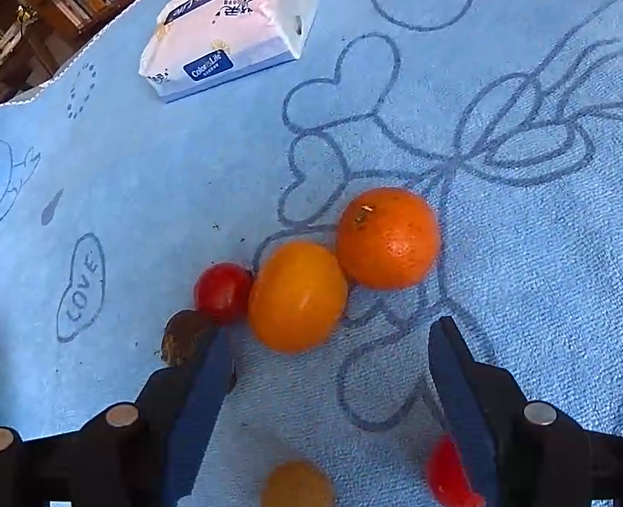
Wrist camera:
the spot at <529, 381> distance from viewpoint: 0.132 m
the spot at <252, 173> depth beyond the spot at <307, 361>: 0.062 m
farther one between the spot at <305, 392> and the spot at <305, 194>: The spot at <305, 194>
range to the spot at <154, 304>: 0.236 m
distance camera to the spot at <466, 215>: 0.168 m
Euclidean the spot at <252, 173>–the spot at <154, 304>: 0.091 m
